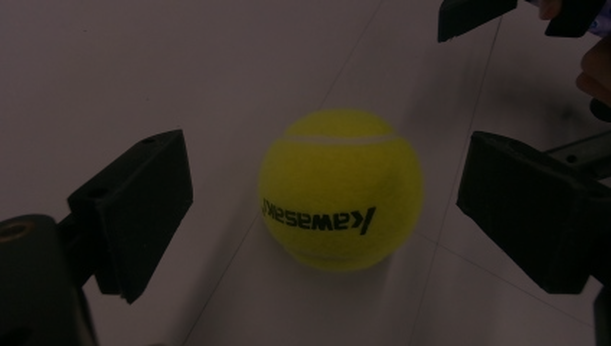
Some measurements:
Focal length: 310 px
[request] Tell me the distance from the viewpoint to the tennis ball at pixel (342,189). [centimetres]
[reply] Estimated at 10.1 centimeters.
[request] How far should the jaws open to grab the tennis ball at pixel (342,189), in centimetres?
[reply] 5.9 centimeters, roughly.
